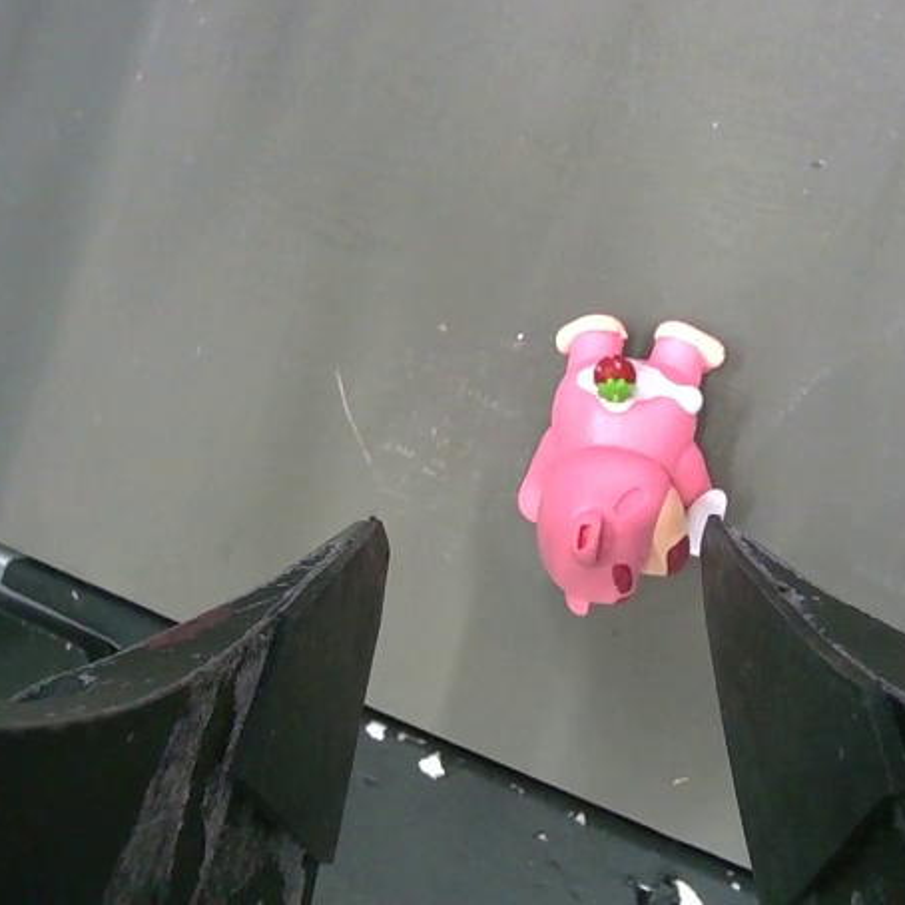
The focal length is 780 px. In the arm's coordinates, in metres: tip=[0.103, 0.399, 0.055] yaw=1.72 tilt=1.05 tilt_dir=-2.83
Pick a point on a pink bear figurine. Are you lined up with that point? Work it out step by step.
Pink bear figurine: pixel (618, 465)
Spot straight below the gripper: (555, 540)
Error right in the picture ~ 0.012 m
Error up in the picture ~ 0.015 m
Picture right, in the arm's axes = (cos(yaw), sin(yaw)) = (cos(1.72), sin(1.72)) = (-0.149, 0.989)
Picture up, in the arm's axes = (-sin(yaw), cos(yaw)) = (-0.989, -0.149)
Move = error right * picture right + error up * picture up = 0.012 * (-0.149, 0.989) + 0.015 * (-0.989, -0.149) = (-0.017, 0.010) m
New position = tip + move = (0.103, 0.399) + (-0.017, 0.010) = (0.086, 0.409) m
Length of the move = sqrt((-0.017)**2 + 0.010**2) = 0.01972 m
Lined up (within 0.02 m)? 0.01972 < 0.02, so yes
